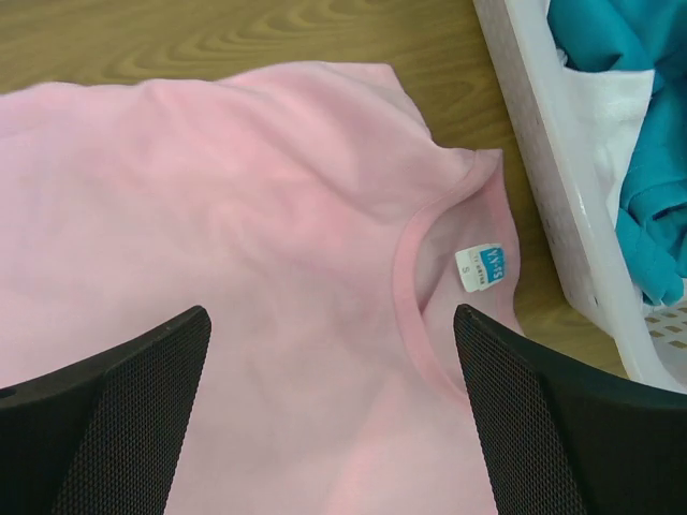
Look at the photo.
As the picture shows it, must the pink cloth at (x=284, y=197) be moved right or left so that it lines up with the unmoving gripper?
Right
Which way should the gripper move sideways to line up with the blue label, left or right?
Right
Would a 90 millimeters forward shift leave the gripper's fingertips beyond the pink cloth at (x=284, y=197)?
No
